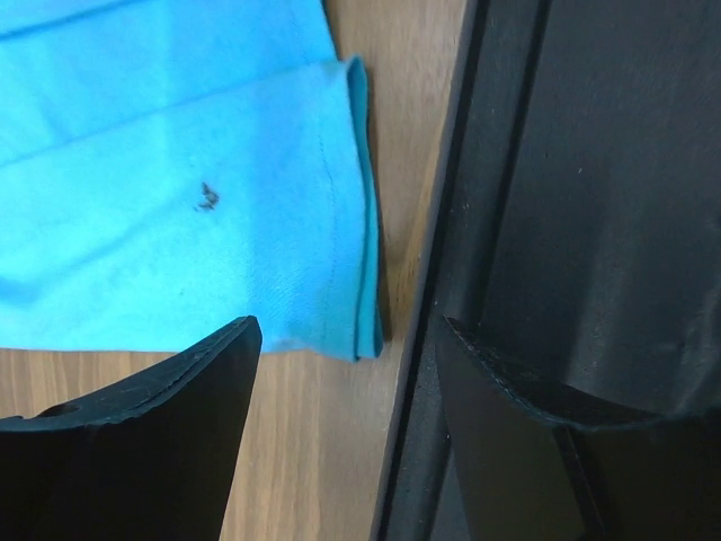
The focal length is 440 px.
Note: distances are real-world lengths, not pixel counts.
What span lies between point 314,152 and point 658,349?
12.8 centimetres

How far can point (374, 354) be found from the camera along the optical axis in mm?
165

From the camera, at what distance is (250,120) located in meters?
0.165

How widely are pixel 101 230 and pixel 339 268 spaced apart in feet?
0.415

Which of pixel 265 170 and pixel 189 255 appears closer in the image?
pixel 265 170

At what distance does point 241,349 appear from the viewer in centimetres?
13.0

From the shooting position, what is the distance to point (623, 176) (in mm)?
127

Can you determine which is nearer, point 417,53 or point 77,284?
point 417,53

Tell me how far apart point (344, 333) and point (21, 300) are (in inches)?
7.77

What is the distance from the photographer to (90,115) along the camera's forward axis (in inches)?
7.78

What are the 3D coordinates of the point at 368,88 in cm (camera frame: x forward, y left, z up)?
(15.0, -0.2, 6.5)

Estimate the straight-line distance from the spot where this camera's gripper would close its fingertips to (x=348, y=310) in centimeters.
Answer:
1.4

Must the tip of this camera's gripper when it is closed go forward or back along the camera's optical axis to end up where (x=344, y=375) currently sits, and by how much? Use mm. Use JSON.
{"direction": "forward", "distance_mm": 28}

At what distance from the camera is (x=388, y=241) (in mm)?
159

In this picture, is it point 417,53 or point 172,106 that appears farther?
point 172,106

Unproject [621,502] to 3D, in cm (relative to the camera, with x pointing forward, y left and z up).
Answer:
(5.0, -3.0, -2.6)

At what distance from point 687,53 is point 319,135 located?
4.32 inches

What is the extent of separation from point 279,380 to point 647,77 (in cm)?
16.7

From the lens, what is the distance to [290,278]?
172 millimetres

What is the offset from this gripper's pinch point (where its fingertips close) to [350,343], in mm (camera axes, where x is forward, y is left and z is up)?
(16, -1, -9)

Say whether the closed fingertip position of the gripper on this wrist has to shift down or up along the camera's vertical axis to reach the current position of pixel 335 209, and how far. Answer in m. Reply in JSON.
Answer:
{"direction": "up", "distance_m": 0.040}

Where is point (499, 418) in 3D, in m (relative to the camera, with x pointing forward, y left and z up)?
(0.082, -0.025, -0.027)

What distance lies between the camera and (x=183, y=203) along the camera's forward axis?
7.29 inches

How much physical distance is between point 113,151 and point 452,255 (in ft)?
0.516

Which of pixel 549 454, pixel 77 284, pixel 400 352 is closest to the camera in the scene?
pixel 549 454

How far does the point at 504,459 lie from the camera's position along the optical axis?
0.080 meters

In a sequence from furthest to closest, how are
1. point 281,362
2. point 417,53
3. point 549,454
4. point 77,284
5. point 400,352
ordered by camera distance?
point 77,284, point 281,362, point 400,352, point 417,53, point 549,454
